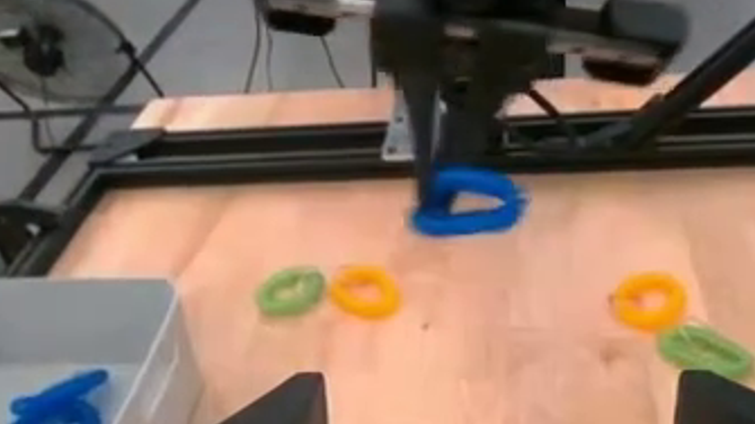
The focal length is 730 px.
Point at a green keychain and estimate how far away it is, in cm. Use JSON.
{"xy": [294, 287], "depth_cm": 57.3}
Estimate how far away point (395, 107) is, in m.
0.728
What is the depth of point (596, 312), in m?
0.521
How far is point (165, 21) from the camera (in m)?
3.347
